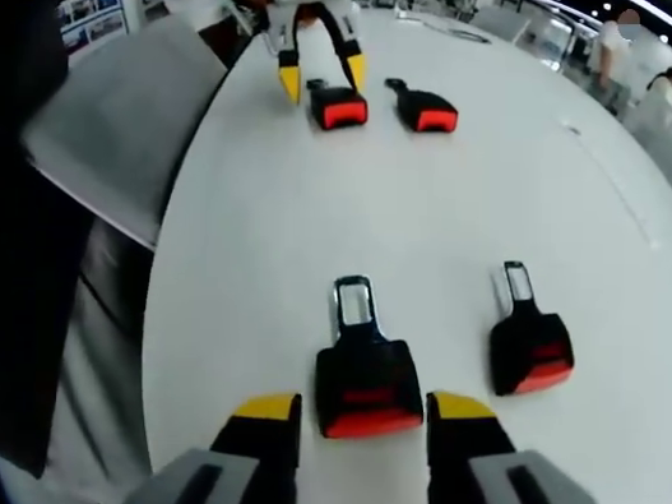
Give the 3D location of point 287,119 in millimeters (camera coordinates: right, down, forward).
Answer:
(-56, -151, 277)

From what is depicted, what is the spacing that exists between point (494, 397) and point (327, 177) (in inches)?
7.93

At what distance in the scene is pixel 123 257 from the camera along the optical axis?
0.629 feet

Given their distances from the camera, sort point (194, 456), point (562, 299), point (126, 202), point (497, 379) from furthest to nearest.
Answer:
point (126, 202)
point (562, 299)
point (497, 379)
point (194, 456)

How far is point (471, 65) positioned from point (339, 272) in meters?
0.574

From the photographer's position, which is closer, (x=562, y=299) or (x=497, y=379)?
(x=497, y=379)

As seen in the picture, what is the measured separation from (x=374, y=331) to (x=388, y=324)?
17 mm

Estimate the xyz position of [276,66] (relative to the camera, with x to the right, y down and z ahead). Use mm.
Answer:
(-111, -335, 396)

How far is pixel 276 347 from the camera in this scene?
0.146 m

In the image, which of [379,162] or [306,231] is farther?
[379,162]

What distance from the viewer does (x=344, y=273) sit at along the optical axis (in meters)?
0.170

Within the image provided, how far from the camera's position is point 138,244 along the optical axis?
0.195 metres

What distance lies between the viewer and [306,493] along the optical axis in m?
0.101

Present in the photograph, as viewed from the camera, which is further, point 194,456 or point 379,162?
point 379,162

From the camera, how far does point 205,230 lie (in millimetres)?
196

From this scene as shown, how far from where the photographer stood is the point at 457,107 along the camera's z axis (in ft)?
0.969

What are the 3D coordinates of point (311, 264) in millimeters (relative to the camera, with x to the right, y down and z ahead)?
(-16, 8, 175)

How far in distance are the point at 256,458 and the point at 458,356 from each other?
4.88 inches

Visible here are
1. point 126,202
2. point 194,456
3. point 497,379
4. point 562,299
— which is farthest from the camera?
point 126,202

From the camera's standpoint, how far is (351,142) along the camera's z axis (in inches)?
9.67

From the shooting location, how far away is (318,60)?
1.319 feet

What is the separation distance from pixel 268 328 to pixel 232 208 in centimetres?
10.6

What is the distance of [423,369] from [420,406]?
0.115ft
